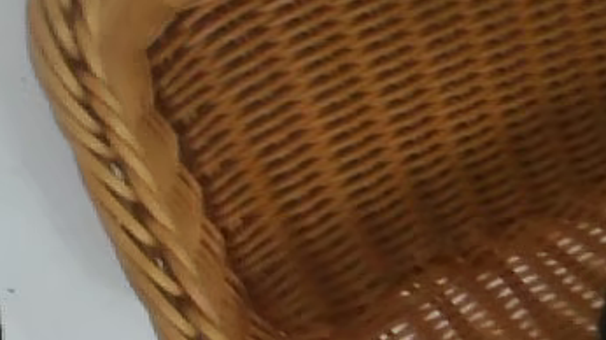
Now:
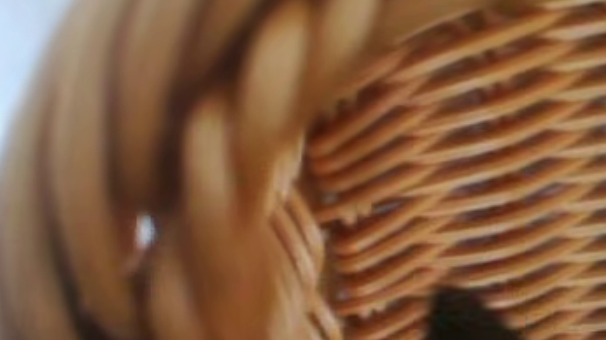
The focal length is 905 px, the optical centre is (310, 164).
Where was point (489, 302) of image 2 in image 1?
[275, 154]
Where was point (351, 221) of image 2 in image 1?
[187, 121]
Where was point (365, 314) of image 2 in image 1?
[209, 173]
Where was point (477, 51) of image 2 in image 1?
[226, 22]
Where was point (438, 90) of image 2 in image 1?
[212, 44]
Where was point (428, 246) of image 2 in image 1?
[231, 129]
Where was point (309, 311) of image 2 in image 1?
[176, 172]
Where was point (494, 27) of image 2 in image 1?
[231, 8]
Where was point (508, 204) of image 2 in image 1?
[267, 98]
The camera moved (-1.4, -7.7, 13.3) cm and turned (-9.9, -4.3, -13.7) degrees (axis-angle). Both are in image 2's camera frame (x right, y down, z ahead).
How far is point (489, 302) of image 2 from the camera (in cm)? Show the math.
In image 1: (275, 154)
Lens distortion: small
Without the rotation = (275, 154) rotated by (9.9, 4.3, 13.7) degrees = (365, -3)
Shift in y = -3 - 302 = -305 px
Pixels from centre = -3 - 164 = -167 px
Depth = (focal length × move down - pixels from centre × move ahead) / shift = (905 × (-7.7) - (-167) × 13.3) / (-305) = (-6968.5 - (-2221.1)) / (-305) = -4747.4 / (-305) = 15.6 cm
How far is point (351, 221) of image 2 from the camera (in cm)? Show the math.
In image 1: (187, 121)
Lens distortion: small
Without the rotation = (187, 121) rotated by (9.9, 4.3, 13.7) degrees = (286, -57)
Shift in y = -57 - 221 = -278 px
Pixels from centre = -57 - 164 = -221 px
Depth = (focal length × move down - pixels from centre × move ahead) / shift = (905 × (-7.7) - (-221) × 13.3) / (-278) = (-6968.5 - (-2939.3)) / (-278) = -4029.2 / (-278) = 14.5 cm
